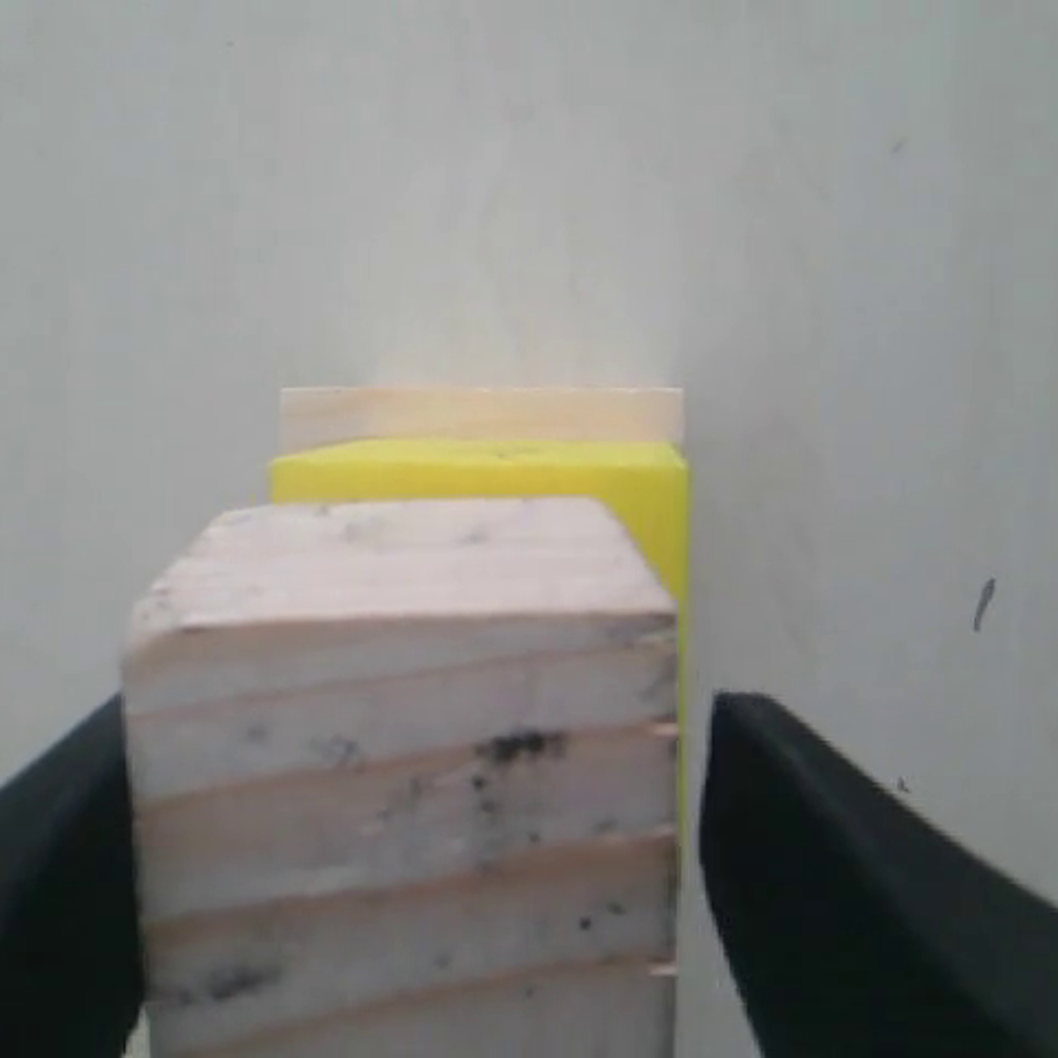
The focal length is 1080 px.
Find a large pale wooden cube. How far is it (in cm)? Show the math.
Position in the image: (402, 748)
Endpoints: (133, 778), (675, 778)
Apparent size = 675 - 133 = 542 px
Actual size ≈ 4.8 cm
Distance from the camera = focal length * actual size / apparent size = 1080 * 4.8 / 542 = 9.6 cm
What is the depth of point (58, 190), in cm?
30.3
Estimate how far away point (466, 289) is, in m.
0.288
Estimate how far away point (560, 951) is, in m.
0.100
